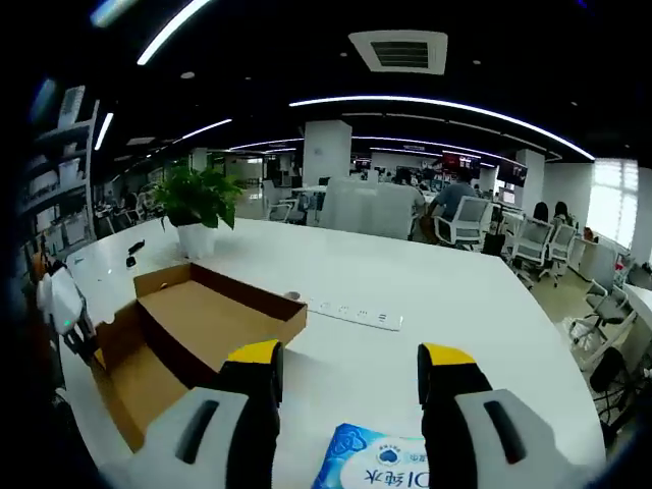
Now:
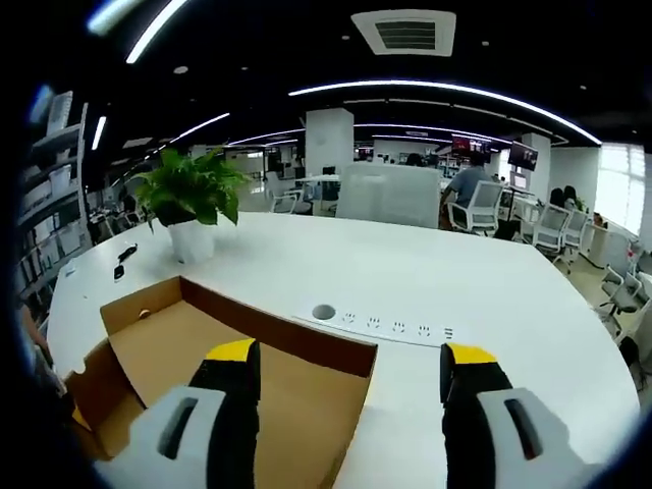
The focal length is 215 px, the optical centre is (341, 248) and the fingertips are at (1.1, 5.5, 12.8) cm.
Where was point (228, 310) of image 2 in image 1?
[231, 287]
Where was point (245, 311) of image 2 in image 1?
[245, 288]
